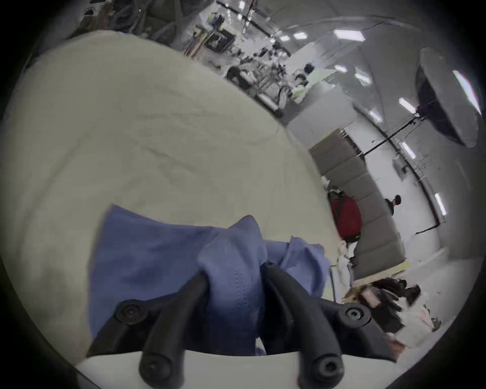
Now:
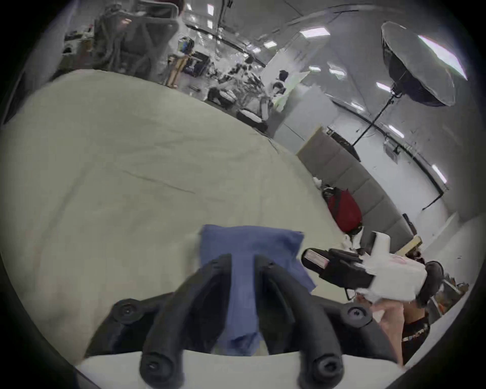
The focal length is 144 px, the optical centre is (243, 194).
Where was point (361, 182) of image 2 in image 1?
[367, 193]
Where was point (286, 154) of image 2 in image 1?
[299, 147]
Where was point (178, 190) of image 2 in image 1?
[187, 169]
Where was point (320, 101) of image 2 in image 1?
[340, 102]
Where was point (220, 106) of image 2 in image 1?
[239, 86]
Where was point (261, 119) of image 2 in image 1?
[278, 107]
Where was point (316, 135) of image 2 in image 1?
[332, 136]
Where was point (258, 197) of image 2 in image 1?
[268, 189]
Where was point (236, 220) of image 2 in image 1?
[243, 211]
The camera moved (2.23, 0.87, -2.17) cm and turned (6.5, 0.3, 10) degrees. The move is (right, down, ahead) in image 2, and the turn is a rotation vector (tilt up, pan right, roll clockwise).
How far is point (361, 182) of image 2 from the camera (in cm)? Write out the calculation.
Same point in image 1: (367, 193)
Lens distortion: too large to triangulate
Depth ≈ 73.5 cm
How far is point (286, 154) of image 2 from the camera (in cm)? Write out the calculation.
Same point in image 1: (299, 147)
Lens distortion: too large to triangulate
Depth ≈ 103.2 cm
